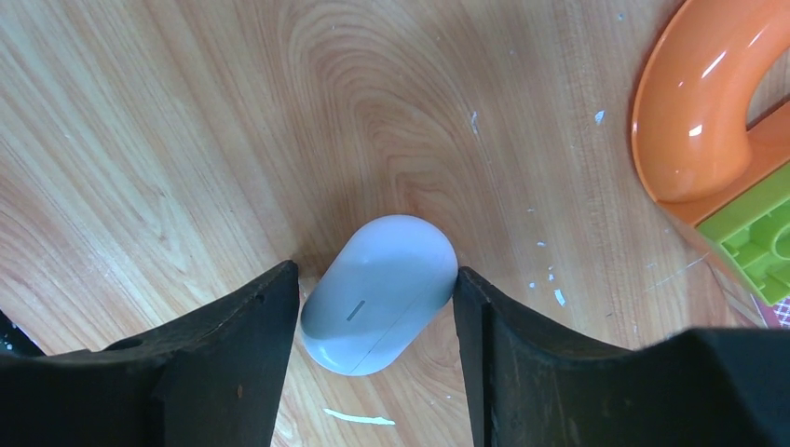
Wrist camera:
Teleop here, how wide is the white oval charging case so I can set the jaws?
That'd be about 1.5 inches.
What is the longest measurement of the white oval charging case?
It measures roughly 2.4 inches.
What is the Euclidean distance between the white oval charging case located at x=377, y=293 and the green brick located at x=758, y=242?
4.4 inches or so.
